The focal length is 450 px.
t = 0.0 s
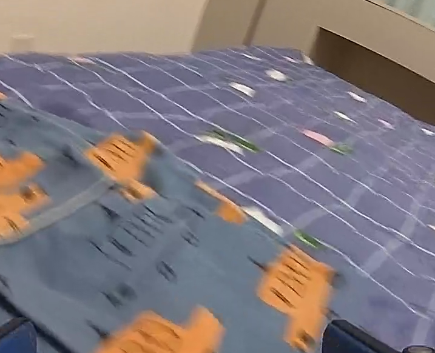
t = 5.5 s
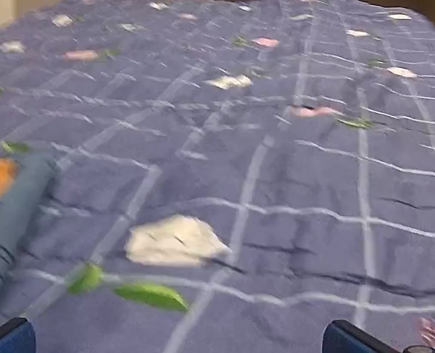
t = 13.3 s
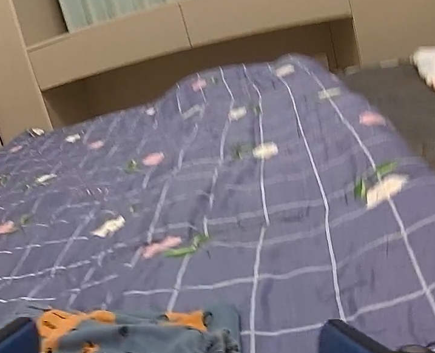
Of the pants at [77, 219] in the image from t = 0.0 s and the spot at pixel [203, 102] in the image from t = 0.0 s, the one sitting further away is the spot at pixel [203, 102] in the image from t = 0.0 s.
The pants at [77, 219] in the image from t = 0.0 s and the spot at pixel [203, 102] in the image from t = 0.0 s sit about 36.5 centimeters from each other.
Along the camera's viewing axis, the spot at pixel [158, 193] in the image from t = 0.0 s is 32.1 centimeters out.
